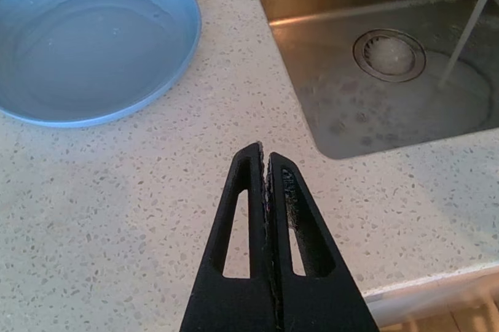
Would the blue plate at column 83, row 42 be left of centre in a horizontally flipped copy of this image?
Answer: No.
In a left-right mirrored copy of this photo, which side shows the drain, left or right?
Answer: Left.
